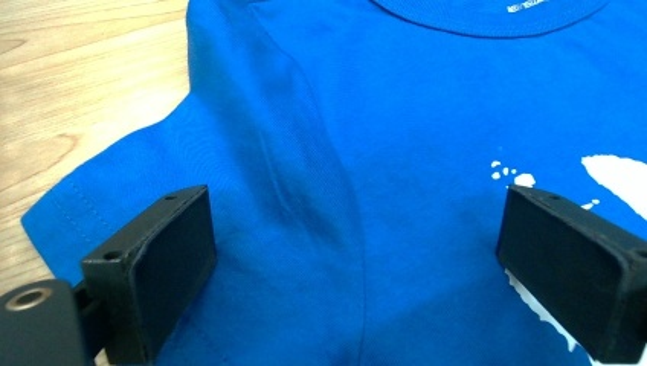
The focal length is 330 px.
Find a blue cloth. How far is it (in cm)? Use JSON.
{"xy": [357, 125], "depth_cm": 11.4}
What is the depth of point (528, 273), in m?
0.079
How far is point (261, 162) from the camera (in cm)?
9.9
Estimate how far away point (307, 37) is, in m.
0.140
